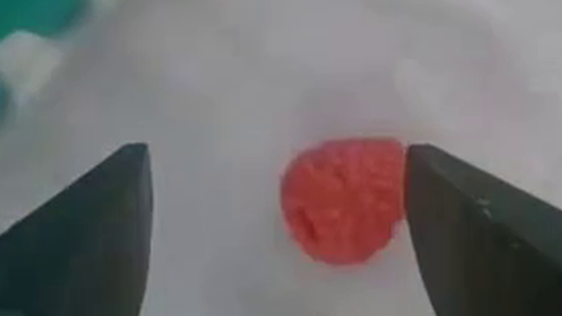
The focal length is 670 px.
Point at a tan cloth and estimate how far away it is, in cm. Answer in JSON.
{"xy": [518, 7], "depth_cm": 14.2}
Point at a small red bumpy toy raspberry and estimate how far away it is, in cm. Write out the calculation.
Position in the image: (345, 200)
Opposite edges: (344, 139), (344, 264)
Size in the image = 264 − 139 = 125 px
True size ≈ 2.6 cm
Distance from the camera = focal length × true size ÷ size in the image = 670 × 2.6 ÷ 125 = 13.9 cm
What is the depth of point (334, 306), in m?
0.14
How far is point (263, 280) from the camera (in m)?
0.14
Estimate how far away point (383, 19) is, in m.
0.14
